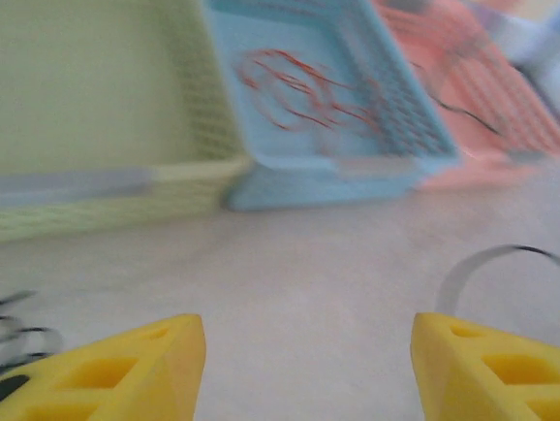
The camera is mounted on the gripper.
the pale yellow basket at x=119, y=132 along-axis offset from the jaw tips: 23.0 cm
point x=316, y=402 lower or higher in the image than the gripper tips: lower
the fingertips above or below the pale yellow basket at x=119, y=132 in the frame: below
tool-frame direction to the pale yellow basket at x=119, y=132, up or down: down
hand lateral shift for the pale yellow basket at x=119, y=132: 15.1 cm to the left
